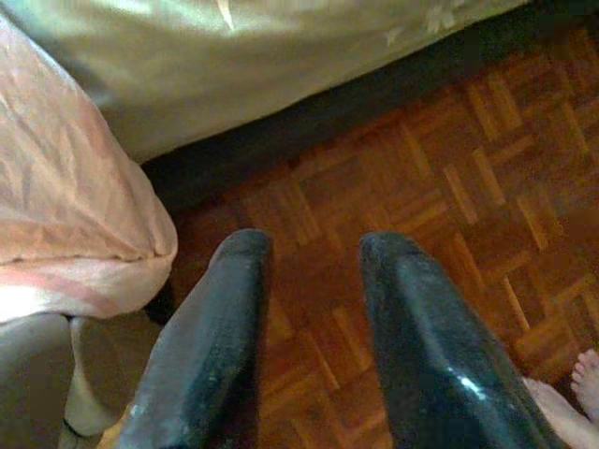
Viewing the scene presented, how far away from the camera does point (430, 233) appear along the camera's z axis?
77.8cm

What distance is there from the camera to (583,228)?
88.4cm

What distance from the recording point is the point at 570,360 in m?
0.852

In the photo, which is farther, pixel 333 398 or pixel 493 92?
pixel 493 92

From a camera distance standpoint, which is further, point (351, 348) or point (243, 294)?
point (351, 348)

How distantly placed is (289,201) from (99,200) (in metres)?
0.458

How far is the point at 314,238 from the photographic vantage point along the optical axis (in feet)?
2.326

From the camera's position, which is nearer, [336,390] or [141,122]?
[141,122]

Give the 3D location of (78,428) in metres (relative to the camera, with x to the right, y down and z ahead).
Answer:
(-0.134, 0.129, 0.228)

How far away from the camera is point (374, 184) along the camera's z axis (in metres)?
0.746

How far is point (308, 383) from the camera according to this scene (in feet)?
2.304

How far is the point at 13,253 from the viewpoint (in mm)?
231

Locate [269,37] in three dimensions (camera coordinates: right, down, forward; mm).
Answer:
(-20, -135, 276)

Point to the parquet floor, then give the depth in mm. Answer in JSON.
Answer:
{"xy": [448, 186], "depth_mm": 796}

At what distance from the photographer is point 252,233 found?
0.090m

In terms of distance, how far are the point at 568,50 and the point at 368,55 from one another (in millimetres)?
812

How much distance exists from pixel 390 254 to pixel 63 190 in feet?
0.761

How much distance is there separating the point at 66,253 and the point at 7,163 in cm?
6.9
